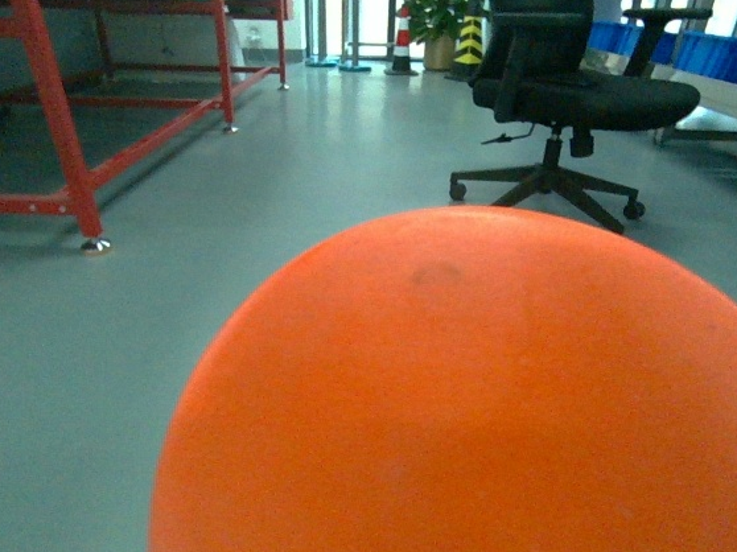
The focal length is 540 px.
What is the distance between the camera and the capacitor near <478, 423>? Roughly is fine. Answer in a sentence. From where the picture was taken, the capacitor near <478, 423> is about 7 cm away.
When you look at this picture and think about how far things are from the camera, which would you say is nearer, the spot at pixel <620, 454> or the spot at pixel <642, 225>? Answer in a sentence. Between the spot at pixel <620, 454> and the spot at pixel <642, 225>, the one closer to the camera is the spot at pixel <620, 454>.
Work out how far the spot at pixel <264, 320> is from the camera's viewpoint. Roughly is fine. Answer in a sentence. The depth at the spot at pixel <264, 320> is 8 cm.
